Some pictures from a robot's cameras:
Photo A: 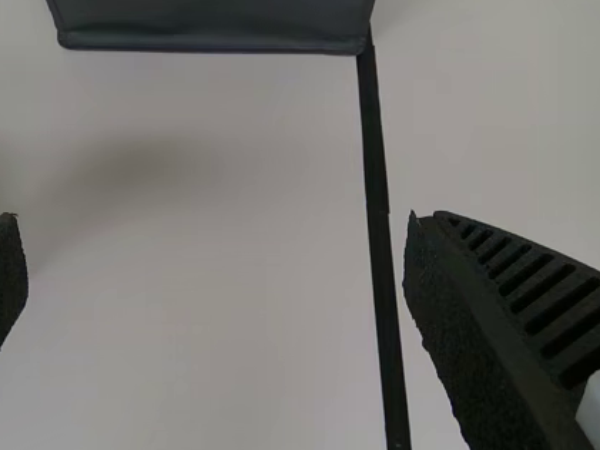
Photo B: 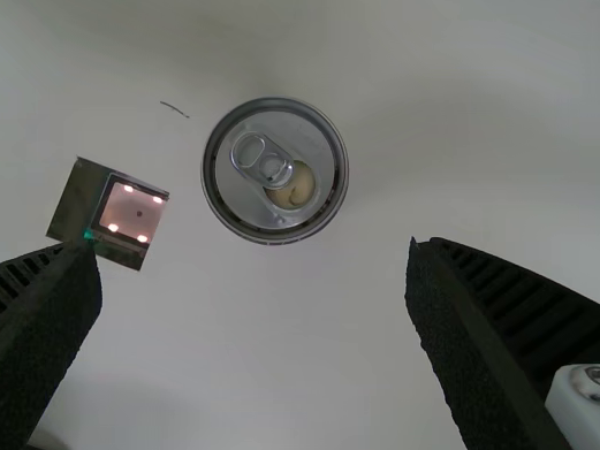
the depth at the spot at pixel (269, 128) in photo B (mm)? 313 mm.
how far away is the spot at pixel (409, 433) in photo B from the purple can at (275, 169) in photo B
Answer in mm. 207 mm.
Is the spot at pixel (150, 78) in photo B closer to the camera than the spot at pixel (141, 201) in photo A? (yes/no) Yes.
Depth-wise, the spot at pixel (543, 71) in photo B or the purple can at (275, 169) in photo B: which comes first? The purple can at (275, 169) in photo B.
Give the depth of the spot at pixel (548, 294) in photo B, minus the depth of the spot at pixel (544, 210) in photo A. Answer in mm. -406 mm.
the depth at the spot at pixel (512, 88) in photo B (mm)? 326 mm.
